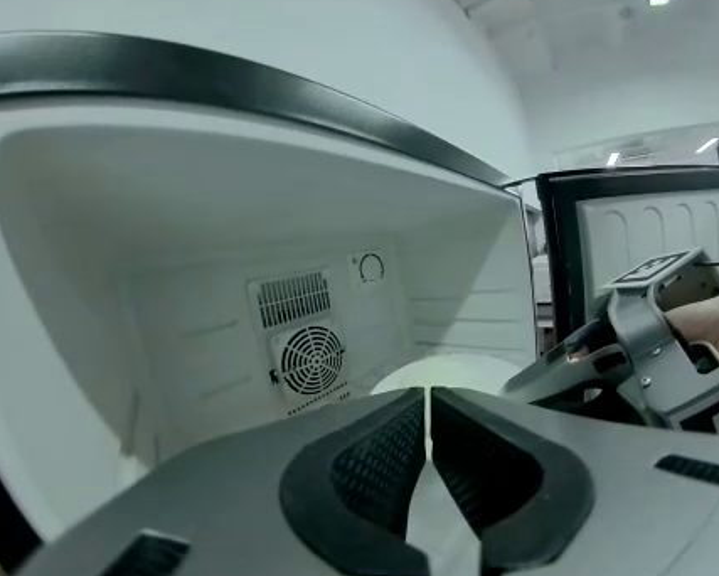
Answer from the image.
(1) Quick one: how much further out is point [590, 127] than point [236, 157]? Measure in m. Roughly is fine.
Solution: 1.53 m.
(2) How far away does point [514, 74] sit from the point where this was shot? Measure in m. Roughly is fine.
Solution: 1.83 m.
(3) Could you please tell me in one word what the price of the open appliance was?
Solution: Unknown
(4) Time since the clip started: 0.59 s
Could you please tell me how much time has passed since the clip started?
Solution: 0.59 s
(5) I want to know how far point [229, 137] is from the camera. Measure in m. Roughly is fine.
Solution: 0.06 m.
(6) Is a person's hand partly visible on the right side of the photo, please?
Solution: Yes, it is.
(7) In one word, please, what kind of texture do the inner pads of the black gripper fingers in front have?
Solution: Bumpy
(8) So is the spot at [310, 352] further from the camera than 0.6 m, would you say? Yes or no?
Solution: No.
